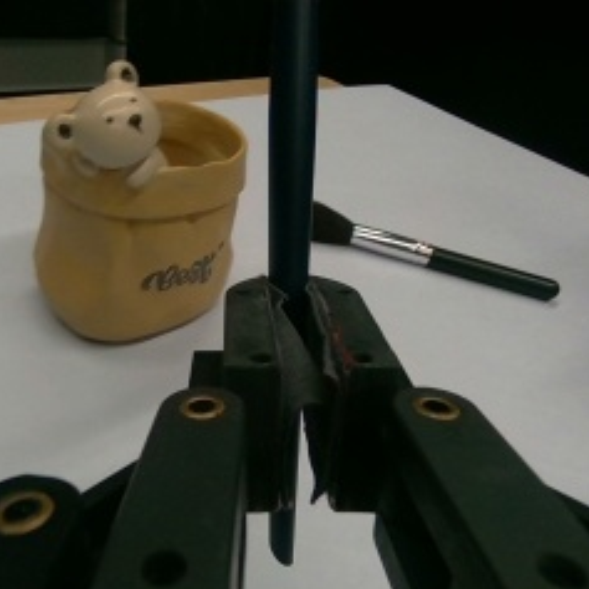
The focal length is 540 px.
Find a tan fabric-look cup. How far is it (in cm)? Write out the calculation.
Pixel: (132, 244)
Endpoints: (42, 216), (231, 227)
Size in pixels = √((231 − 42)² + (227 − 216)²) = 189 px
Actual size ≈ 7.3 cm
Distance from the camera = focal length × actual size ÷ size in pixels = 540 × 7.3 ÷ 189 = 20.9 cm
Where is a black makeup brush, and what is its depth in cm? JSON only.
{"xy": [336, 229], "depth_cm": 30.6}
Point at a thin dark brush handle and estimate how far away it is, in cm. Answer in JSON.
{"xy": [448, 262], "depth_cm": 30.3}
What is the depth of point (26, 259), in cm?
25.7
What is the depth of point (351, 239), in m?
0.308
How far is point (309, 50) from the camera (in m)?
0.076
